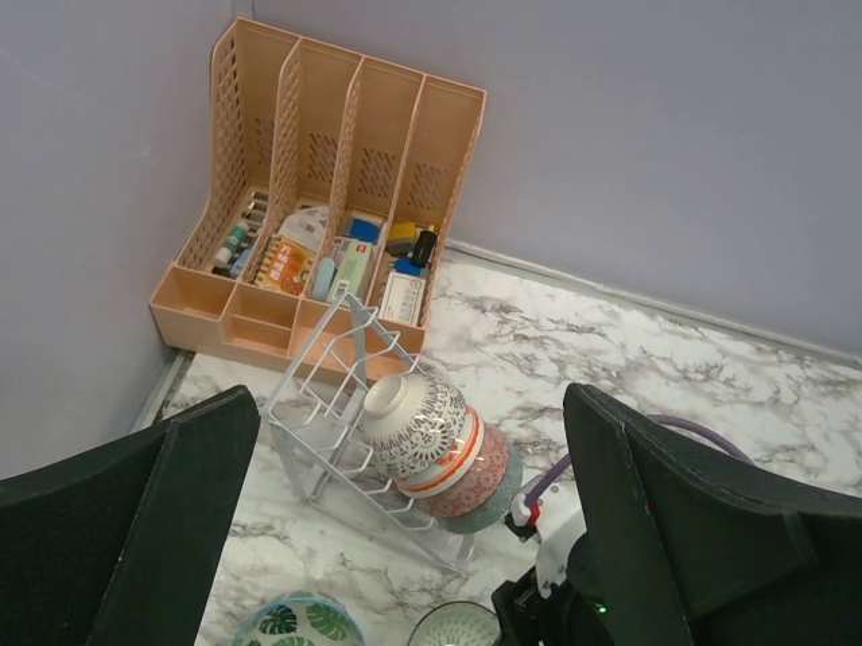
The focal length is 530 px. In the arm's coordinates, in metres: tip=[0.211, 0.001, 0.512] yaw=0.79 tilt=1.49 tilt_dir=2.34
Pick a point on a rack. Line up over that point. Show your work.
Rack: at (337, 474)
Where the gripper would land: (329, 610)
Offset right in the picture: about -0.008 m
Offset up in the picture: about 0.100 m
Picture right, in the arm's axes = (cos(yaw), sin(yaw)) = (cos(0.79), sin(0.79)) = (0.704, 0.710)
Picture up, in the arm's axes = (-sin(yaw), cos(yaw)) = (-0.710, 0.704)
Move = offset right * picture right + offset up * picture up = -0.008 * (0.704, 0.710) + 0.100 * (-0.710, 0.704) = (-0.077, 0.065) m
Goal = tip + move = (0.211, 0.001) + (-0.077, 0.065) = (0.134, 0.066) m
Distance to move = sqrt((-0.077)^2 + 0.065^2) = 0.101 m
Already lined up (within 0.02 m)? 0.101 >= 0.02, so no
